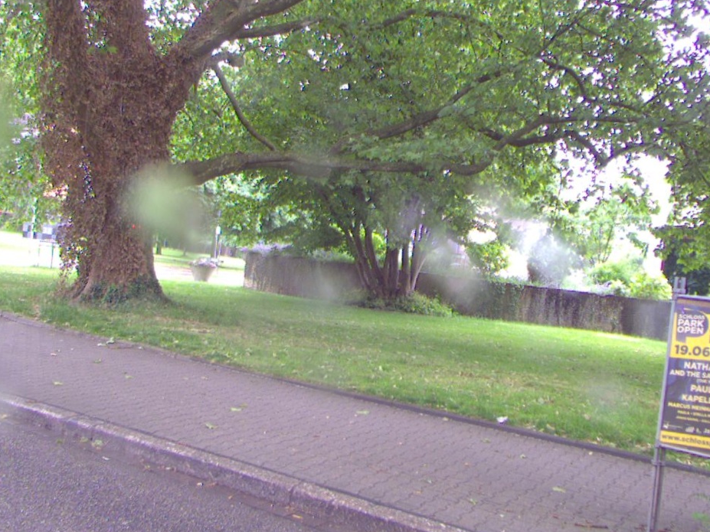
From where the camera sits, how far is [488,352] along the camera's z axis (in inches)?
568

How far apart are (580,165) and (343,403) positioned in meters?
12.4

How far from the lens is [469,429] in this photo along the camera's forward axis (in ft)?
24.2

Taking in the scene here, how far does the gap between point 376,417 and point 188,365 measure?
302 cm

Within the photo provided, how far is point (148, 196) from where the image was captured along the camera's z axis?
44.5 ft

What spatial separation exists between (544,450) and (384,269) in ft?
70.5

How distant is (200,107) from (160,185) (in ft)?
20.5

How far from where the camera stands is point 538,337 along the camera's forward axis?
19153mm

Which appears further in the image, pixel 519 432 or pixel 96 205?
pixel 96 205

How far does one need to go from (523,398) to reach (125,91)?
28.9ft

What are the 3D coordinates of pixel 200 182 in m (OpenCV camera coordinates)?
(-2.83, -1.47, 13.91)

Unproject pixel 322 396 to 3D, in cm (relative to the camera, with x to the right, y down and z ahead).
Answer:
(-37, 140, 841)

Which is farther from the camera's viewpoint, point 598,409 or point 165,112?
point 165,112

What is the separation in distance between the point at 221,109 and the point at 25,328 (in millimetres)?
12864

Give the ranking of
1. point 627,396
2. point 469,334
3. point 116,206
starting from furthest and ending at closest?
point 469,334 → point 116,206 → point 627,396

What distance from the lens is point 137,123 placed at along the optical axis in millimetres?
13173

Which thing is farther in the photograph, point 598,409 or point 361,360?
point 361,360

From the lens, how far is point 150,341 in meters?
10.4

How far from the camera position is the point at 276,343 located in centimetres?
1151

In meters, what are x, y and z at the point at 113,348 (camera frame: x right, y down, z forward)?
(-3.21, 1.07, 10.04)

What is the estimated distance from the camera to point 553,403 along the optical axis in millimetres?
8455

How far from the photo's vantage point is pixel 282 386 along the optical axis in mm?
8677

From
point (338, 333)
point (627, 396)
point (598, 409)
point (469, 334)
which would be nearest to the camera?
point (598, 409)
